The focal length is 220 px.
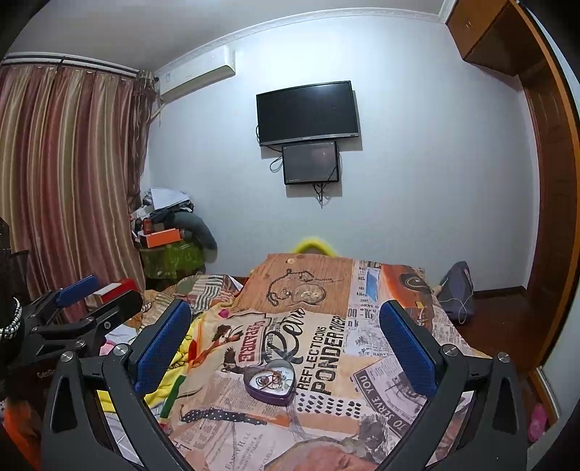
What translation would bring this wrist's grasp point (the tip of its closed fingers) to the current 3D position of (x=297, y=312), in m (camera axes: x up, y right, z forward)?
(-0.188, 0.043, 0.539)

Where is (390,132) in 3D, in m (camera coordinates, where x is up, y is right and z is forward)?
(0.769, 0.769, 1.326)

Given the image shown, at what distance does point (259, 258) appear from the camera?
189.7 cm

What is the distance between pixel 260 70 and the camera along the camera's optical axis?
1.49m

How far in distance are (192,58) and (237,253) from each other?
198.3 cm

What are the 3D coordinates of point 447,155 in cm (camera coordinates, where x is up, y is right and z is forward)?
(61.4, 120.2, 122.3)

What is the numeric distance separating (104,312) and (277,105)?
1.72 meters

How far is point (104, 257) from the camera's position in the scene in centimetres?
149.0

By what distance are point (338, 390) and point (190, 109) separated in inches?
91.91

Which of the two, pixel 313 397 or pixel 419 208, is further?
pixel 419 208

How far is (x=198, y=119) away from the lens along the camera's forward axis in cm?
176.8

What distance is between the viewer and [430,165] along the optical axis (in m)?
1.29

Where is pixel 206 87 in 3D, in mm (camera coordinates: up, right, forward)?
(1439, -717, 1665)

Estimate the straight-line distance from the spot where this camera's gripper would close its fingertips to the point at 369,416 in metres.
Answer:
0.35

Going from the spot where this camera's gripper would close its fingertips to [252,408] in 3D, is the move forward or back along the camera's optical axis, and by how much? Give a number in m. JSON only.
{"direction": "forward", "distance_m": 0.185}

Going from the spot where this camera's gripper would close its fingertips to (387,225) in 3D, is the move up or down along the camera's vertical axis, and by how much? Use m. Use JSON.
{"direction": "up", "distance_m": 0.142}

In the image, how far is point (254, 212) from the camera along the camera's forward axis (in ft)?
5.91

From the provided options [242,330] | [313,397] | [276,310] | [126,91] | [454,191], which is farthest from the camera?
[126,91]

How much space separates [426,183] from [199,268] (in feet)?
6.71

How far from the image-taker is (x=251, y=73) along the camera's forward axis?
1.51m

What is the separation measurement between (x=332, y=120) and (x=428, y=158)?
745 mm

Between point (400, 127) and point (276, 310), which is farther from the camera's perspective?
point (400, 127)

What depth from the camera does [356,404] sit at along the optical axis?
319 mm

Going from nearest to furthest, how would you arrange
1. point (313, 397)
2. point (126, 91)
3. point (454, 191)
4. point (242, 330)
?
point (313, 397)
point (242, 330)
point (454, 191)
point (126, 91)

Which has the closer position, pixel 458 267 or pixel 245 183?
pixel 458 267

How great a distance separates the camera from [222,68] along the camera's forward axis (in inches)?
57.27

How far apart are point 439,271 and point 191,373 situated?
175.8 centimetres
